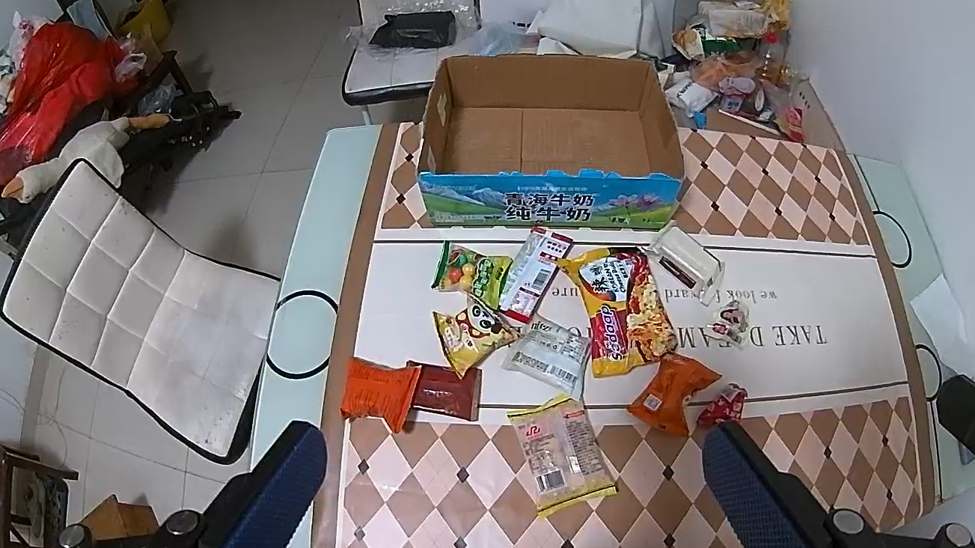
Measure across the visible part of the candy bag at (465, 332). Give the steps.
Physical size ≈ 7.6 cm
Opposite edges: (442, 348), (494, 313)
Size in the image = sqrt((494 - 442)^2 + (348 - 313)^2) = 63 px
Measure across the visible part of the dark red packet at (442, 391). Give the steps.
Physical size ≈ 7.3 cm
Opposite edges: (416, 389), (479, 394)
Size in the image = sqrt((479 - 416)^2 + (394 - 389)^2) = 63 px
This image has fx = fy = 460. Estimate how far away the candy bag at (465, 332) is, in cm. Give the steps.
Distance = focal length * physical size / size in the image = 460 * 7.6 / 63 = 55.5 cm
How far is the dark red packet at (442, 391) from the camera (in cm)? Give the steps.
Distance = focal length * physical size / size in the image = 460 * 7.3 / 63 = 53.3 cm
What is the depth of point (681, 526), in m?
0.455
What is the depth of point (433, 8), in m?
1.276
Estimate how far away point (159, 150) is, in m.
1.415
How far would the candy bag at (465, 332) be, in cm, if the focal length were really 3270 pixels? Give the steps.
Distance = focal length * physical size / size in the image = 3270 * 7.6 / 63 = 394.5 cm
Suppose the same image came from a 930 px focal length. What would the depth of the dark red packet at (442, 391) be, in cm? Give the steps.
Distance = focal length * physical size / size in the image = 930 * 7.3 / 63 = 107.8 cm
